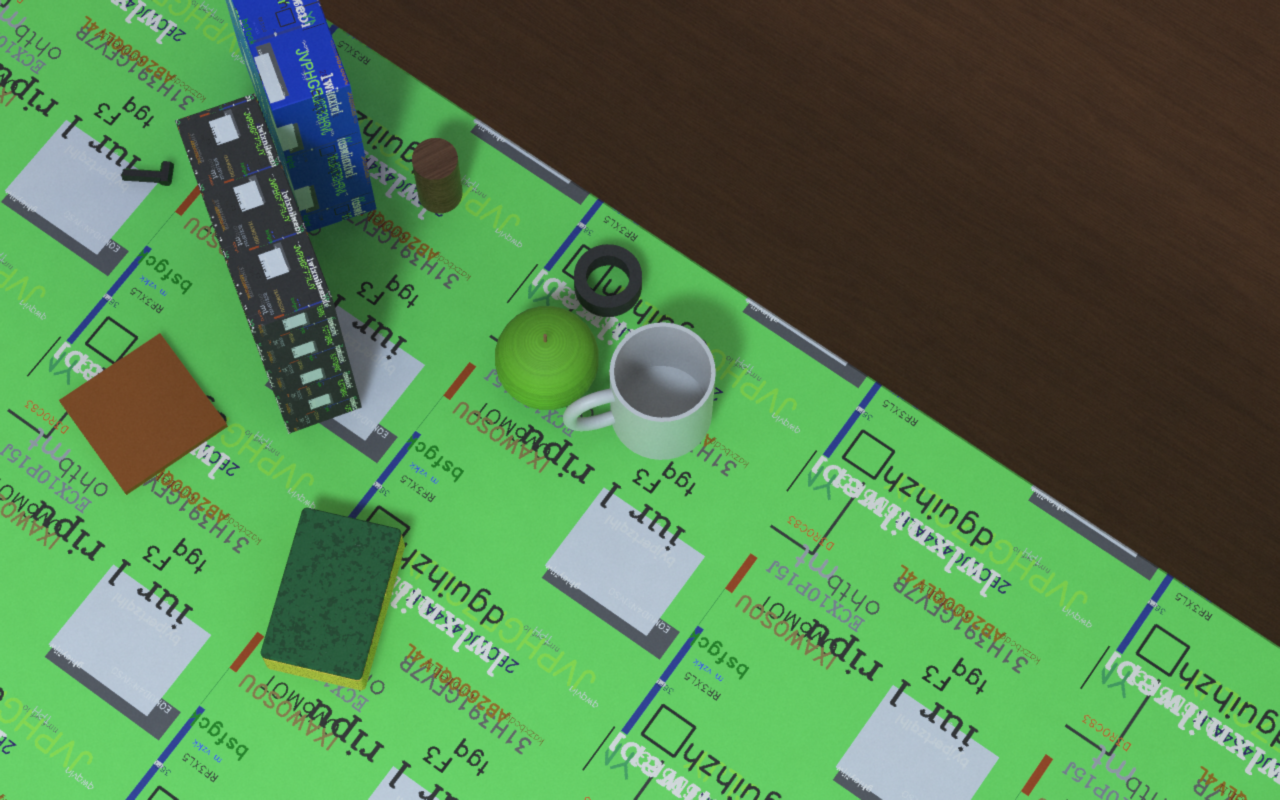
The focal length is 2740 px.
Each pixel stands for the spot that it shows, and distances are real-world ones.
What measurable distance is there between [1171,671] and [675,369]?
0.41 meters

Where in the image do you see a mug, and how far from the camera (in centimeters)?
(654, 392), 198.9 centimeters

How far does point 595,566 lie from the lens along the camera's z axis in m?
1.95

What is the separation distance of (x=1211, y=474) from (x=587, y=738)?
116.0cm

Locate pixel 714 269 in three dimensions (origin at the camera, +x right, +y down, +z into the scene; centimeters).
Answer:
(8.0, -14.0, 294.1)

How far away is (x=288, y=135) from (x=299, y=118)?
0.02m

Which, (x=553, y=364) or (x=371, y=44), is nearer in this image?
(x=553, y=364)

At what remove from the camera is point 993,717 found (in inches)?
75.32

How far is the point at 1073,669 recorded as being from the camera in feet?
6.32

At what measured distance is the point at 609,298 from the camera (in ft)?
6.55

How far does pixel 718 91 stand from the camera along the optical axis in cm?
301.2

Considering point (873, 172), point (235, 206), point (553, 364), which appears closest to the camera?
point (235, 206)

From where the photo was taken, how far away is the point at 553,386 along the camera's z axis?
6.348 ft

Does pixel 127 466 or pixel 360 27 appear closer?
pixel 127 466

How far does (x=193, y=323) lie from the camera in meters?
2.01

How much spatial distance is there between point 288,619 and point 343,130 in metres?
0.34

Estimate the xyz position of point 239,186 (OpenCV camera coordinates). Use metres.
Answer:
(-0.266, -0.142, 1.818)

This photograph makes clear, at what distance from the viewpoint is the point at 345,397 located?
6.421 ft
